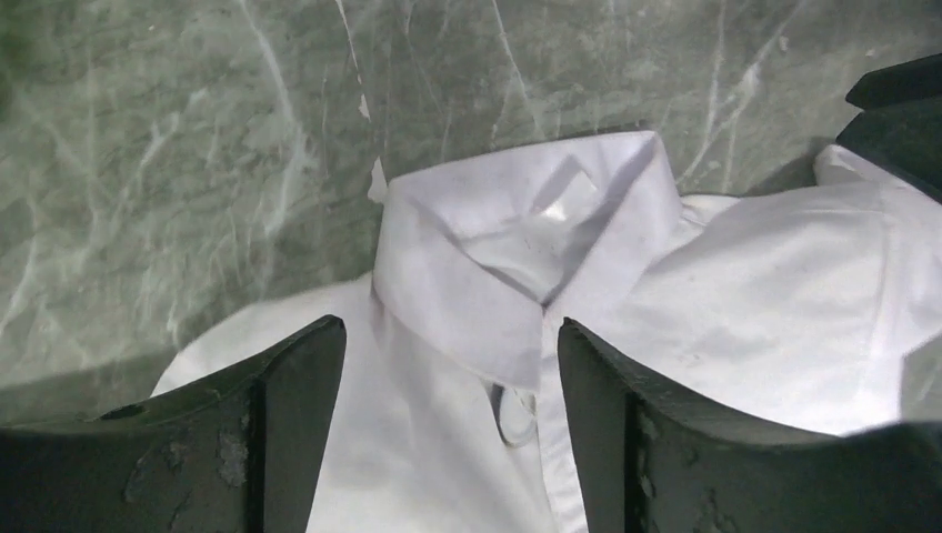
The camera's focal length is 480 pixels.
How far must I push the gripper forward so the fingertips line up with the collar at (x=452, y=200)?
9.2 cm

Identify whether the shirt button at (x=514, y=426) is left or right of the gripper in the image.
right

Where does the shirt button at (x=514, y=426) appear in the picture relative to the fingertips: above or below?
below

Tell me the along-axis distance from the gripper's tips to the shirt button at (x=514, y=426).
2.2 cm

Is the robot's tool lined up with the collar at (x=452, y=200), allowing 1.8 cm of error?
no

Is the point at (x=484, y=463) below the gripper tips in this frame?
yes

